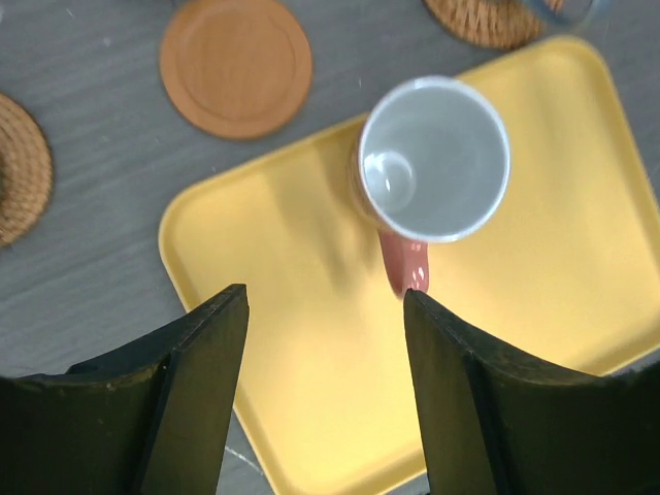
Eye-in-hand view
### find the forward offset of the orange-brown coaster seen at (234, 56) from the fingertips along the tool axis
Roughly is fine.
6 inches

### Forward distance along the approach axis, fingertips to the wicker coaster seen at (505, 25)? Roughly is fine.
8 inches

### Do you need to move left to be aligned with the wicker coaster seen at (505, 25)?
No

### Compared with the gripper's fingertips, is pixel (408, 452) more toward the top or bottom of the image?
Bottom

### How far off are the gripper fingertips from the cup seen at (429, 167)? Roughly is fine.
5 inches

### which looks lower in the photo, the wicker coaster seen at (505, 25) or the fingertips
The fingertips

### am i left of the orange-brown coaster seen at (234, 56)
No

